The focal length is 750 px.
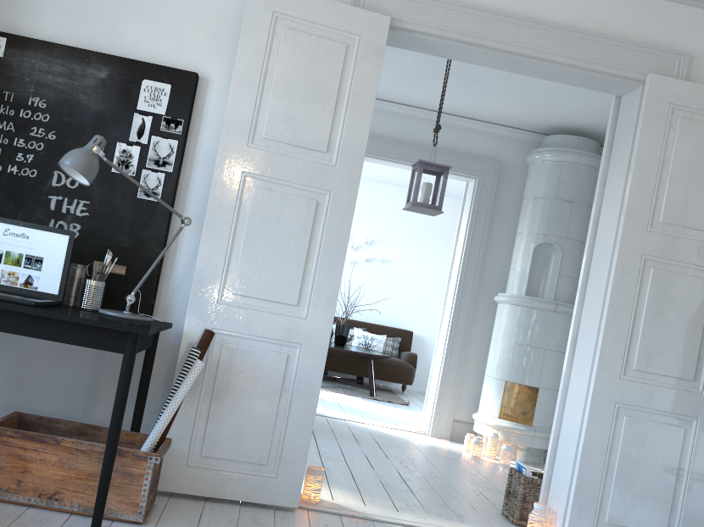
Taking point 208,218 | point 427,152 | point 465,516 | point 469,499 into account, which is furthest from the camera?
point 427,152

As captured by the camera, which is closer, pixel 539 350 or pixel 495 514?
pixel 495 514

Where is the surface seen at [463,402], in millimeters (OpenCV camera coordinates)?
(990, 1241, 6681)

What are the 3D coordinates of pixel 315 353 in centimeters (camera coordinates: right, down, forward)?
(-17, 42, 345)

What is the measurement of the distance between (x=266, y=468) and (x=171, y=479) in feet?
1.40

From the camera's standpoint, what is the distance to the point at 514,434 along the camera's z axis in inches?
240

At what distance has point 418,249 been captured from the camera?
10738 millimetres

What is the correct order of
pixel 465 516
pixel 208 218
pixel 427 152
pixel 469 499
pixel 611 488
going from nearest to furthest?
pixel 208 218, pixel 611 488, pixel 465 516, pixel 469 499, pixel 427 152

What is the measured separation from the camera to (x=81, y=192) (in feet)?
11.1

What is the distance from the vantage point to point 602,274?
3762 millimetres

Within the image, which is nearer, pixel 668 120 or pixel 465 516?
pixel 668 120

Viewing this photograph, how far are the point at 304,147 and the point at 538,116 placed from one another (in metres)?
3.38

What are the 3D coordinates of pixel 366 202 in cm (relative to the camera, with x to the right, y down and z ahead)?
(21, -86, 1068)

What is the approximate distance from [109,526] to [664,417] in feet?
8.41

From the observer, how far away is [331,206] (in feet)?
11.4

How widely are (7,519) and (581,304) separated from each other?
9.40 ft

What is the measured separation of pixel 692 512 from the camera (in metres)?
3.61

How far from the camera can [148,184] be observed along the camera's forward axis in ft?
11.2

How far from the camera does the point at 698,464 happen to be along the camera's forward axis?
3.63m

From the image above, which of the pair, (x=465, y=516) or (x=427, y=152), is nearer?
(x=465, y=516)

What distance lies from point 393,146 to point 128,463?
14.4 ft

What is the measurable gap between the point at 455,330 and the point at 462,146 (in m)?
1.64

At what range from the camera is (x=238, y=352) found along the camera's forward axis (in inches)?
132
